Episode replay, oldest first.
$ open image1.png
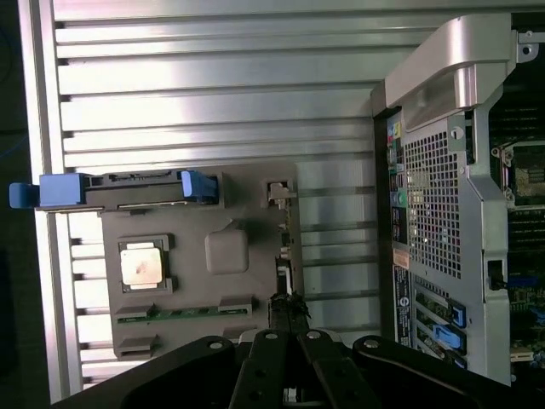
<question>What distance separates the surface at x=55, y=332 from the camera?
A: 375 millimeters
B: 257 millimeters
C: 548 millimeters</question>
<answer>A</answer>
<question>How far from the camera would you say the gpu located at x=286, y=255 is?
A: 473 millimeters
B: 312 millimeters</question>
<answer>B</answer>
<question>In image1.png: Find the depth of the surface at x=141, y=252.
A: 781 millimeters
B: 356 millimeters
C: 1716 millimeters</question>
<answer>B</answer>
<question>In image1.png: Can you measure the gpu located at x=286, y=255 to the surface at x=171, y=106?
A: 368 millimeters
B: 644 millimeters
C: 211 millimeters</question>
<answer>C</answer>
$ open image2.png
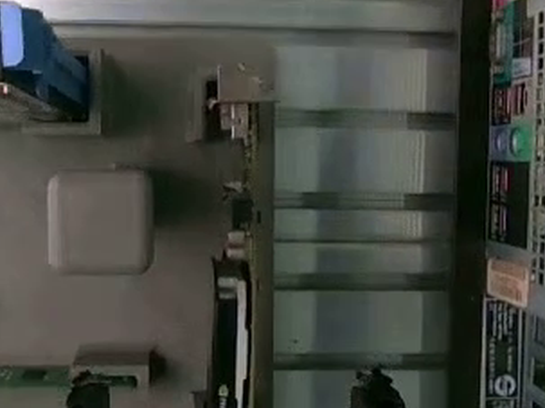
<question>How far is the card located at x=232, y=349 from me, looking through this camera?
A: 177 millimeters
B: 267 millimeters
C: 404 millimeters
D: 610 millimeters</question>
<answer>B</answer>
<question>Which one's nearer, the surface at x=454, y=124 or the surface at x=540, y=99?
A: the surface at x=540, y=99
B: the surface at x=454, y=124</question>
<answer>A</answer>
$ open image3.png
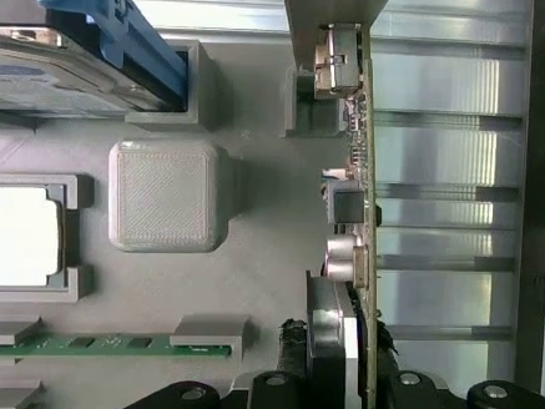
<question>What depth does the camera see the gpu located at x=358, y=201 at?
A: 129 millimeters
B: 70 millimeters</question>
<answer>A</answer>
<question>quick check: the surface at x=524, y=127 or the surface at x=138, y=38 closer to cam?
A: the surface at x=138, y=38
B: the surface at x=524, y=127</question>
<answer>A</answer>
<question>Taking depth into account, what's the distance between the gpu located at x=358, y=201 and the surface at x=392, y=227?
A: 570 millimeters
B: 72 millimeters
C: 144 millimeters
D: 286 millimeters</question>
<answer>C</answer>
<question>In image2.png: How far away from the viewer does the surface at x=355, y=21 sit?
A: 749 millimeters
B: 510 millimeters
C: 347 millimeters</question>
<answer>C</answer>
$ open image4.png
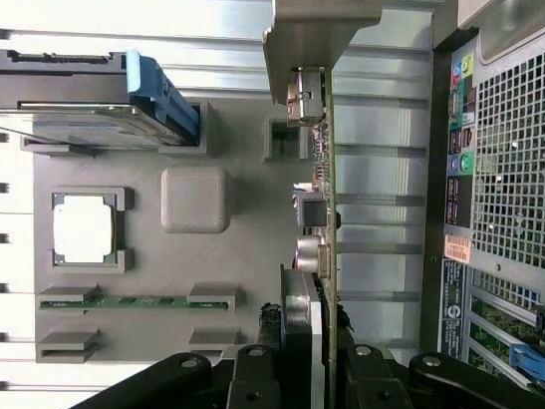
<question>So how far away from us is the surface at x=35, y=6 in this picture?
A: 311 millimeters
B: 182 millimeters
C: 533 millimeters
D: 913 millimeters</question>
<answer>A</answer>
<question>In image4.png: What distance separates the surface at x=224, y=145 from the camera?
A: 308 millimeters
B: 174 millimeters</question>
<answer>A</answer>
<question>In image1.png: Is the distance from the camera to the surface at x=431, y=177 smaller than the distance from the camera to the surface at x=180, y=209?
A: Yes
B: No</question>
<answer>A</answer>
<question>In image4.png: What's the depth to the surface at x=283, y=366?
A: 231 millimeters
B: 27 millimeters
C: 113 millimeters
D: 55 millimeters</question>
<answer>C</answer>
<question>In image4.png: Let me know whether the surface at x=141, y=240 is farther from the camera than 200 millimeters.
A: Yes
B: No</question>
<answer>A</answer>
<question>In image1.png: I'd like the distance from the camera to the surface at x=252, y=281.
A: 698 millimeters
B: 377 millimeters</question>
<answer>B</answer>
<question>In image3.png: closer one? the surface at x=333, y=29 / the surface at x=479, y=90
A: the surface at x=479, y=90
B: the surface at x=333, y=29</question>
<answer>B</answer>
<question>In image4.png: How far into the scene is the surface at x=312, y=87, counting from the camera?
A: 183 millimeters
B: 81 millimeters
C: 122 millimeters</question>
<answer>C</answer>
